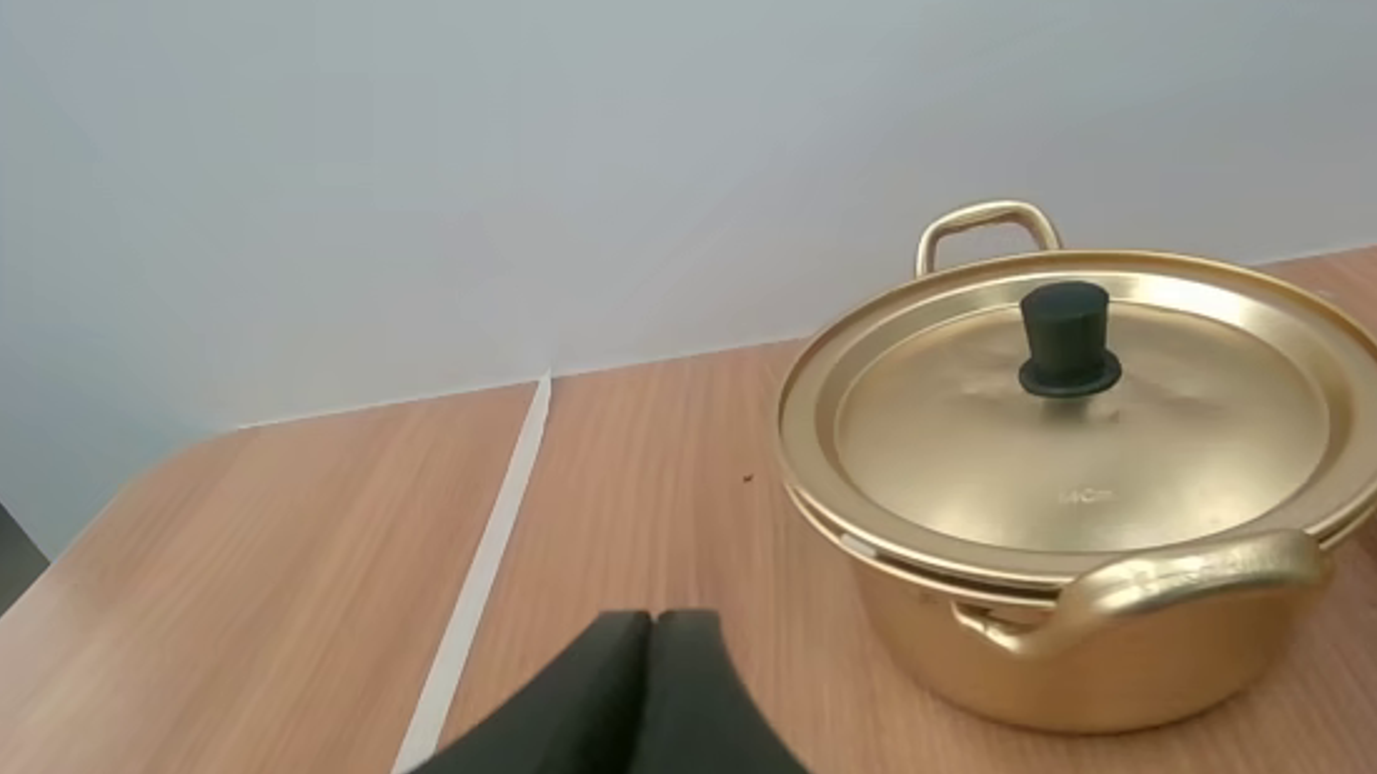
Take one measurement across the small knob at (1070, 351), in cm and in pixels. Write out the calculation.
Physical size ≈ 3.2 cm
Opposite edges: (1070, 281), (1070, 399)
Apparent size = 399 - 281 = 118 px
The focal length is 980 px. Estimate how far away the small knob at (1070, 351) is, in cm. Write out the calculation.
Depth = focal length × physical size / apparent size = 980 × 3.2 / 118 = 26.6 cm
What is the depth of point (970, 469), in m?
0.257
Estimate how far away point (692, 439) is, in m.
0.433
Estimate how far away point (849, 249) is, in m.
0.469
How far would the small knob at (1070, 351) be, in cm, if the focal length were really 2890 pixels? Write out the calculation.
Depth = focal length × physical size / apparent size = 2890 × 3.2 / 118 = 78.4 cm
